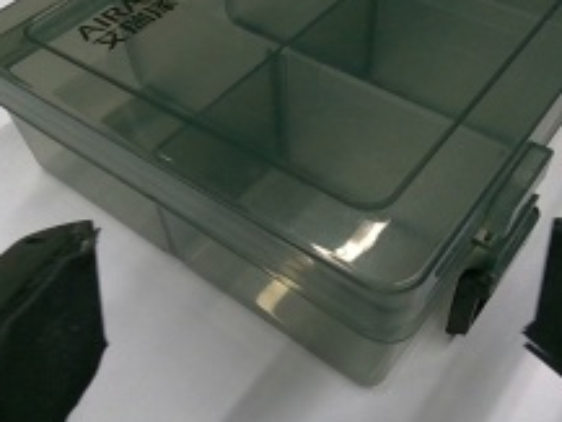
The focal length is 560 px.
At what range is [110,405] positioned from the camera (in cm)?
13.0

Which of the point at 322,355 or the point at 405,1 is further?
the point at 405,1

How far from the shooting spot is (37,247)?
0.294 ft

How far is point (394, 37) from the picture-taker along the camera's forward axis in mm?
181

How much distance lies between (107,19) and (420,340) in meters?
0.118

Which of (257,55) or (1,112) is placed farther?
(1,112)

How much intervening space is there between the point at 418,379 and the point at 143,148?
0.082 meters

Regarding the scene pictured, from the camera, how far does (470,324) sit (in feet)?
0.431

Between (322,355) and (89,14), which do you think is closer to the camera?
(322,355)

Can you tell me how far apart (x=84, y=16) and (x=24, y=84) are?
1.23 inches

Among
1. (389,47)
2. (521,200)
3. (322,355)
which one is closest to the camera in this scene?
(521,200)

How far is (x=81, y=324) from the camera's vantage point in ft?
0.296

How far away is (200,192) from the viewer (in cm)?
11.1

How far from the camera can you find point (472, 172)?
10.8 centimetres

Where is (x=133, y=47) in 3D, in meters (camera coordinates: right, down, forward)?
(-0.037, -0.041, 0.146)

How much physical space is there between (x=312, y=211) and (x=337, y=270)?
0.044ft

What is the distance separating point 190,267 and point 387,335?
0.226 ft

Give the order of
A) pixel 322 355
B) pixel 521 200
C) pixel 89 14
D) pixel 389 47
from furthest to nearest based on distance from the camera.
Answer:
pixel 389 47 → pixel 89 14 → pixel 322 355 → pixel 521 200

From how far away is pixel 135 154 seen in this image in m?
0.119

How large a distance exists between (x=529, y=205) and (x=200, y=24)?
0.096m

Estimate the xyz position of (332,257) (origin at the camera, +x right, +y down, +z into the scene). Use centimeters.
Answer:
(0.9, 0.8, 9.7)

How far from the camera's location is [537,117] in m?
0.116

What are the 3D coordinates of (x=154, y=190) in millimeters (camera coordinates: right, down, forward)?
(-28, -4, 124)
